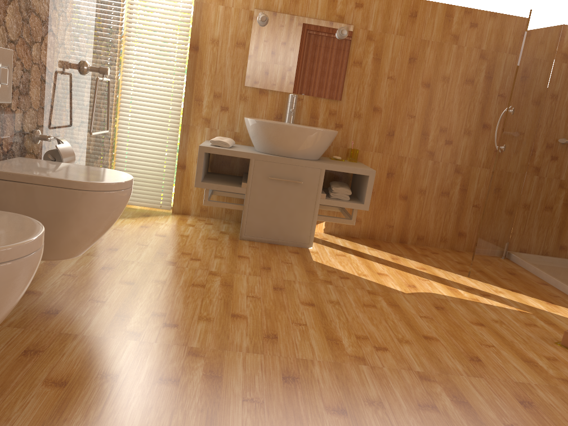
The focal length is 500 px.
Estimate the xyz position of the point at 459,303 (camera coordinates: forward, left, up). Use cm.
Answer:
(267, -94, -48)

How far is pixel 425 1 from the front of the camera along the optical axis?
348 centimetres

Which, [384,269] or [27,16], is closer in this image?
[27,16]

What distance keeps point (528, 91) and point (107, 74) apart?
2.56 metres

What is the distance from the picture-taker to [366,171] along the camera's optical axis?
3206mm

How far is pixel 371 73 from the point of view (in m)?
3.56

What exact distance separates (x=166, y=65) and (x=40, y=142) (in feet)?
5.03

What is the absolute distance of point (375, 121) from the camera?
3636 mm

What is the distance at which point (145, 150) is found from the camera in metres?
3.60

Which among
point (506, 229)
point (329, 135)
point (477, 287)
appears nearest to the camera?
point (477, 287)

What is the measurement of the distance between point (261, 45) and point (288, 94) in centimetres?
38

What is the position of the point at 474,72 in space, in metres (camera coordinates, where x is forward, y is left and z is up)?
(3.60, -1.38, 1.02)

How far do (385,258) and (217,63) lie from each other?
1.77 metres

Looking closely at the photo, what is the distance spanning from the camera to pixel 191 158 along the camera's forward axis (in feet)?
11.9

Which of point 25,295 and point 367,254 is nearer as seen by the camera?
point 25,295

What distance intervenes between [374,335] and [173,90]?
2406mm

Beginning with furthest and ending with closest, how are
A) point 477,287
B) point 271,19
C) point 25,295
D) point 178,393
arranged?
point 271,19 → point 477,287 → point 25,295 → point 178,393

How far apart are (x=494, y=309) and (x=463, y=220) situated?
1299 millimetres

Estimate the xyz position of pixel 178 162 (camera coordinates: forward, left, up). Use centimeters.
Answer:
(362, 77, 36)

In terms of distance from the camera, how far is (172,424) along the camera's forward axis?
4.43 feet

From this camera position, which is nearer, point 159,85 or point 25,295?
point 25,295

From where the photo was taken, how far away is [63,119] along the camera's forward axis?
8.31 ft

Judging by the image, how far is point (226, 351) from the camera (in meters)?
1.78
